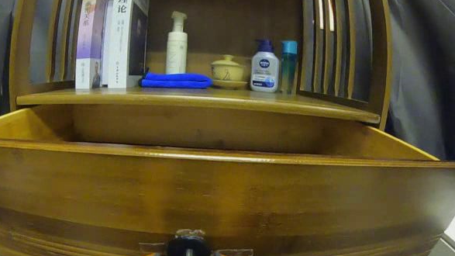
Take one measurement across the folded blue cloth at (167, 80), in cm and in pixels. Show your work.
True size ≈ 13.4 cm
Edge pixels: (141, 80), (212, 81)
Size in the image = √((212 - 141)² + (81 - 80)²) = 71 px
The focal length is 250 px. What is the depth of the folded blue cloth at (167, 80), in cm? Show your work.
Distance from the camera = focal length × true size / size in the image = 250 × 13.4 / 71 = 47.2 cm
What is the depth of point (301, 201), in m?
0.136
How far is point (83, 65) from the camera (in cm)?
40.2
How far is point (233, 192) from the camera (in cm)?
13.4
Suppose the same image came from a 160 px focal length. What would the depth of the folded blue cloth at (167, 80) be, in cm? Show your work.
Distance from the camera = focal length × true size / size in the image = 160 × 13.4 / 71 = 30.2 cm
